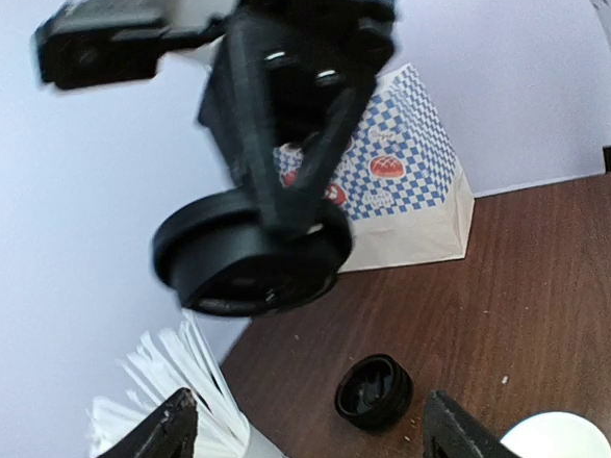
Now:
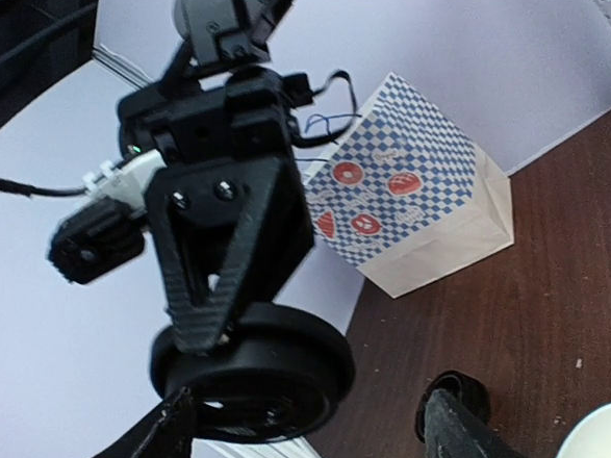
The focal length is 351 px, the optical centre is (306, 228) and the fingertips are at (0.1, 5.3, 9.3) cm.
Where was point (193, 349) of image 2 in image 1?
[289, 229]
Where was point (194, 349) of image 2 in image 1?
[290, 229]
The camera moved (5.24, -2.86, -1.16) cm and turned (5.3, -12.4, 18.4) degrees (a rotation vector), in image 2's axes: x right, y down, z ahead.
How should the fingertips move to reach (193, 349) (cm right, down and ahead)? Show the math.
Match in image 1: (289, 229)
Lens distortion: significant, but it mostly cancels in the depth
Without the rotation = (289, 229) rotated by (-5.3, 12.4, -18.4) degrees = (371, 254)
Shift in x = 371 − 193 = 178 px
Pixels from centre = 371 − 306 = 65 px
Depth = (focal length × move right − pixels from centre × move ahead) / shift = (351 × 5.24 − 65 × (-1.16)) / 178 = (1839.24 − (-75.4)) / 178 = 1914.64 / 178 = 10.8 cm
Right of the camera ≈ -3.8 cm
Down from the camera ≈ 4.0 cm
Offset = (right, down, depth) − fingertips = (-3.8, 4.0, 10.8) − (0.1, 5.3, 9.3) = (-3.9, -1.3, 1.5) cm
If I closed now, would that point be between the fingertips? no
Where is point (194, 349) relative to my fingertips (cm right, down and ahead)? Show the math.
Match in image 1: (290, 229)
Lens distortion: significant, but it mostly cancels in the depth
Without the rotation = (290, 229) rotated by (-5.3, 12.4, -18.4) degrees = (372, 254)
Shift in x = 372 − 194 = 178 px
Pixels from centre = 372 − 306 = 66 px
Depth = (focal length × move right − pixels from centre × move ahead) / shift = (351 × 5.24 − 66 × (-1.16)) / 178 = (1839.24 − (-76.56)) / 178 = 1915.8 / 178 = 10.8 cm
Right of the camera ≈ -3.7 cm
Down from the camera ≈ 4.0 cm
Offset = (right, down, depth) − fingertips = (-3.7, 4.0, 10.8) − (0.1, 5.3, 9.3) = (-3.8, -1.3, 1.5) cm
If I closed now, would that point be between the fingertips? no
